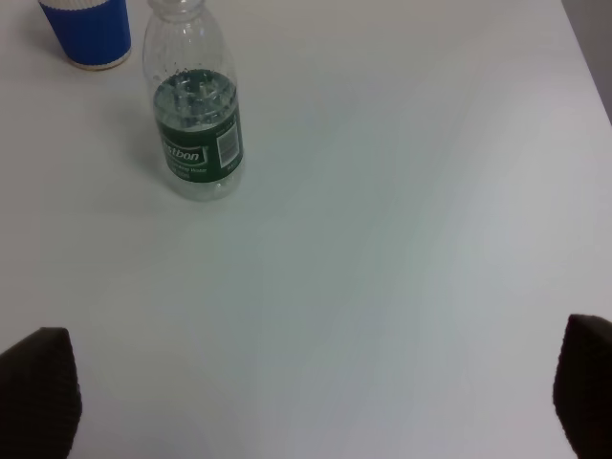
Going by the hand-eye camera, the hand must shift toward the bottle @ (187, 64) up.
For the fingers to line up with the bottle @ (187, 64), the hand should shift 75 mm left.
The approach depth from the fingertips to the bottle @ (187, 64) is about 271 mm.
